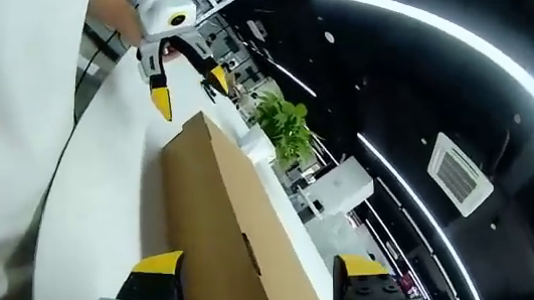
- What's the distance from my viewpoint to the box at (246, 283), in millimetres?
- The box at (246, 283) sits about 146mm away.
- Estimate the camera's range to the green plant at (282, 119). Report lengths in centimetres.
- Estimated at 83.4cm.
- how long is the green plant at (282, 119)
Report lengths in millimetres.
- Maybe 335mm.
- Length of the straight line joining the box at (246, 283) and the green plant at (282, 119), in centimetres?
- 74.5cm
